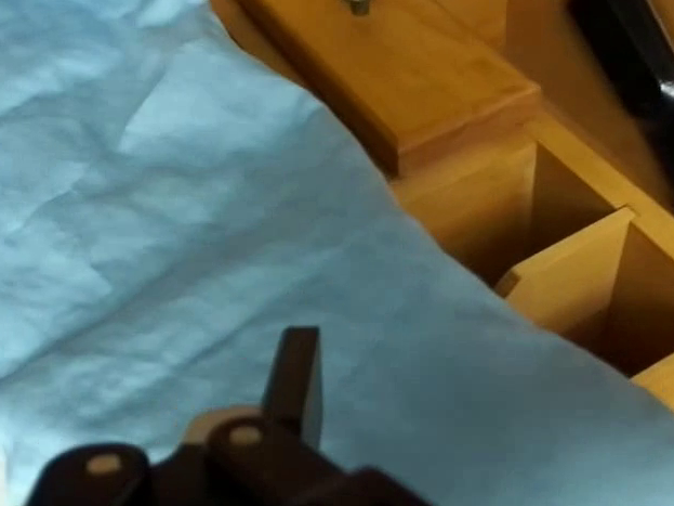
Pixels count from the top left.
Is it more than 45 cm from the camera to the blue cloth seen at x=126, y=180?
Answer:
no
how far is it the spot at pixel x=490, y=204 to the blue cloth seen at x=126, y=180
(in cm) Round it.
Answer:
I get 19 cm.
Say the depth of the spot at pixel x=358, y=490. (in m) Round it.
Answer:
Depth: 0.09 m.
